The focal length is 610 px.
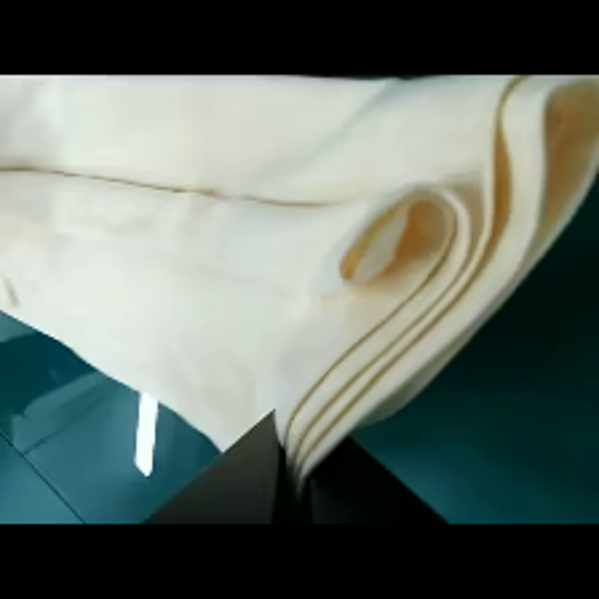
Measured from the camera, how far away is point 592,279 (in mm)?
180

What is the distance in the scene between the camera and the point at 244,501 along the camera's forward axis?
11.2 centimetres

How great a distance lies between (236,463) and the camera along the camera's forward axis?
12.8 centimetres

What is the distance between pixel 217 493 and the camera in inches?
4.52
